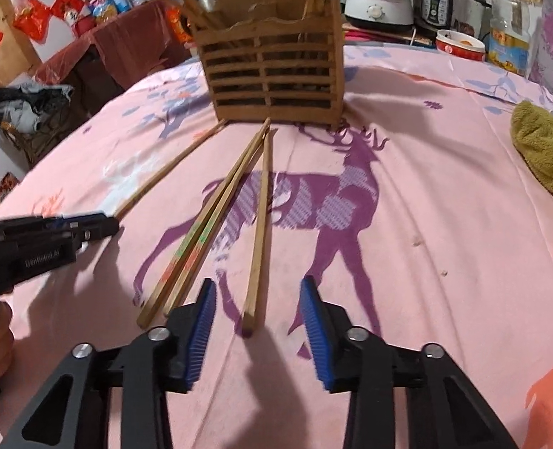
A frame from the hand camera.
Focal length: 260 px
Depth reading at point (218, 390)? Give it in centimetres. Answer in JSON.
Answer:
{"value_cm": 11.4}
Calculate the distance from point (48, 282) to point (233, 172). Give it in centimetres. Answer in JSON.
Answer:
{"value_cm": 20.4}
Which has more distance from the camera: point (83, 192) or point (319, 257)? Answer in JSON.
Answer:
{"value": "point (83, 192)"}
